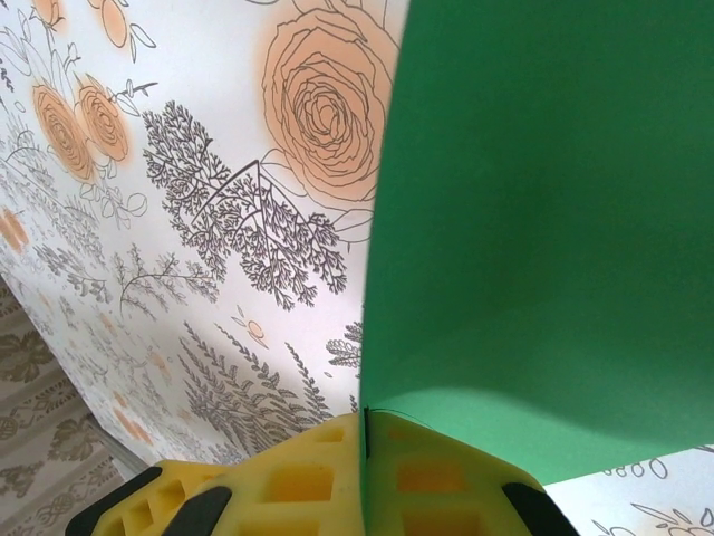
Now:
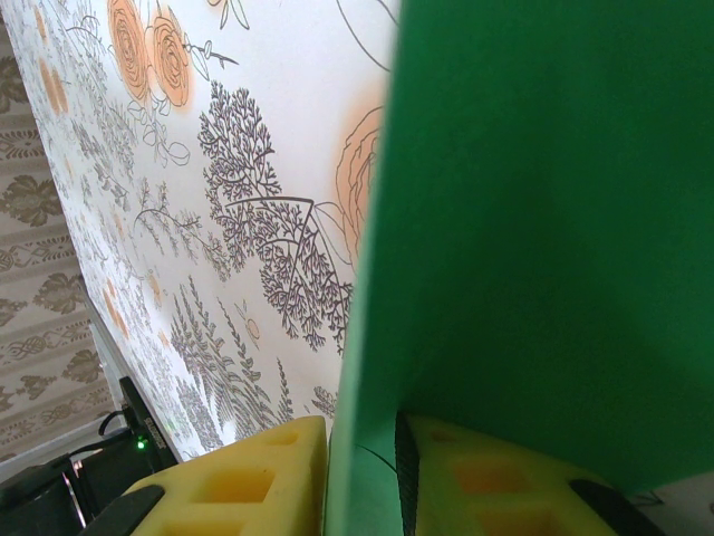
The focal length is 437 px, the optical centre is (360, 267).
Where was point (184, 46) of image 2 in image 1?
[110, 99]
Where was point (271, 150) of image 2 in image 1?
[209, 139]
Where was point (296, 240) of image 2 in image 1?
[258, 208]
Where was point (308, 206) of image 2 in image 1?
[255, 167]
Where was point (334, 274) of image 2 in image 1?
[298, 214]
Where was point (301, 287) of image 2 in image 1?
[278, 250]
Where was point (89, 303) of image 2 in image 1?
[105, 436]
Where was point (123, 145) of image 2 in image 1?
[87, 236]
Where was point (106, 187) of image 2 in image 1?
[84, 291]
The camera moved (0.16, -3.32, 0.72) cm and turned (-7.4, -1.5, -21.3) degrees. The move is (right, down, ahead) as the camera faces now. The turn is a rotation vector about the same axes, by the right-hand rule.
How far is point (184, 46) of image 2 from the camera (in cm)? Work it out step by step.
In image 1: (110, 99)
Lens distortion: small
Without the rotation = (110, 99) rotated by (7.4, 1.5, 21.3) degrees = (200, -50)
Disparity in y = -50 - 46 = -96 px
Pixels from centre = -50 - 267 = -317 px
Depth = (focal length · move down - pixels from centre · move ahead) / disparity = (437 · (-3.32) - (-317) · 0.72) / (-96) = (-1450.84 - (-228.24)) / (-96) = -1222.6 / (-96) = 12.7 cm
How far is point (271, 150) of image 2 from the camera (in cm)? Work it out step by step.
In image 1: (209, 139)
Lens distortion: small
Without the rotation = (209, 139) rotated by (7.4, 1.5, 21.3) degrees = (283, 30)
Disparity in y = 30 - 150 = -120 px
Pixels from centre = 30 - 267 = -237 px
Depth = (focal length · move down - pixels from centre · move ahead) / disparity = (437 · (-3.32) - (-237) · 0.72) / (-120) = (-1450.84 - (-170.64)) / (-120) = -1280.2 / (-120) = 10.7 cm
